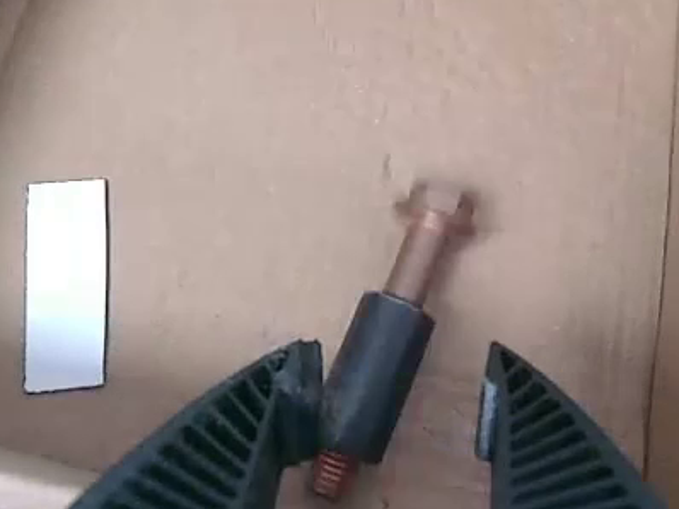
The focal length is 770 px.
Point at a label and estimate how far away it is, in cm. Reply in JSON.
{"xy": [67, 284], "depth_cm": 18.0}
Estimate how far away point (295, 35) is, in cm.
20.9
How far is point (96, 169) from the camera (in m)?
0.190
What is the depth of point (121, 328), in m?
0.178
